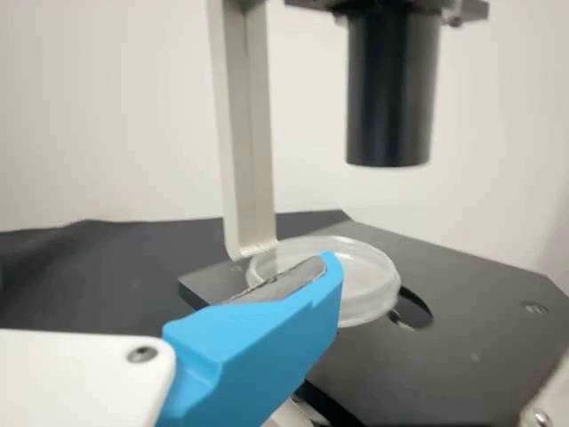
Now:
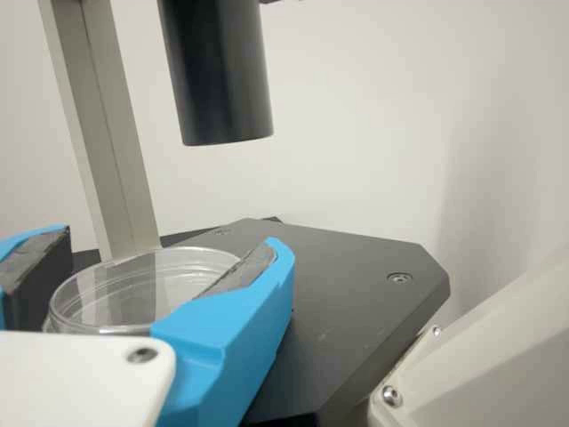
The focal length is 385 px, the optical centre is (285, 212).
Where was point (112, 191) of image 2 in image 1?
[246, 189]
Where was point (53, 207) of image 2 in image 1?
[134, 190]
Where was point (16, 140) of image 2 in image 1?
[109, 126]
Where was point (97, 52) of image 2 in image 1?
[252, 68]
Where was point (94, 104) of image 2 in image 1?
[243, 113]
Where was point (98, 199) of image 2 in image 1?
[235, 195]
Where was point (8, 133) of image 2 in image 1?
[103, 119]
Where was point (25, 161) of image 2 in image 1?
[115, 145]
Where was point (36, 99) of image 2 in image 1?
[132, 89]
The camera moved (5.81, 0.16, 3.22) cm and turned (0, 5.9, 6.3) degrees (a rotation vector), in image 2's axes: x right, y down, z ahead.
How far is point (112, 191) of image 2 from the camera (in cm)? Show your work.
In image 1: (246, 189)
Lens distortion: small
With the camera's turn undone = (246, 189) rotated by (0, -5.9, -6.3) degrees = (203, 195)
Shift in x = 203 - 112 = 91 px
Pixels from centre = 203 - 285 = -82 px
Depth = (focal length × move right - pixels from centre × move ahead) / shift = (385 × 5.81 - (-82) × 3.22) / 91 = (2236.85 - (-264.04)) / 91 = 2500.89 / 91 = 27.5 cm
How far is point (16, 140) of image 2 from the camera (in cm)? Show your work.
In image 1: (109, 126)
Lens distortion: small
With the camera's turn undone = (109, 126) rotated by (0, -5.9, -6.3) degrees = (49, 144)
Shift in x = 49 - 16 = 33 px
Pixels from centre = 49 - 285 = -236 px
Depth = (focal length × move right - pixels from centre × move ahead) / shift = (385 × 5.81 - (-236) × 3.22) / 33 = (2236.85 - (-759.92)) / 33 = 2996.77 / 33 = 90.8 cm
